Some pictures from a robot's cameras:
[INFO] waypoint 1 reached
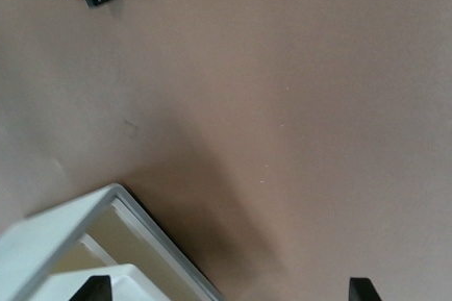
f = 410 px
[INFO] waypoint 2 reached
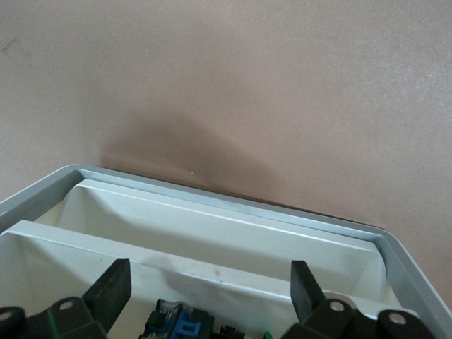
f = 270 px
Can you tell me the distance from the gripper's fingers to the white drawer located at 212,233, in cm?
6.1 cm

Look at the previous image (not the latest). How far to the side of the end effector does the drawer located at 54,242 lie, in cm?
left 23.4 cm

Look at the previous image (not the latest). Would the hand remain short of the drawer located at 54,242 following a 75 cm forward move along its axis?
no

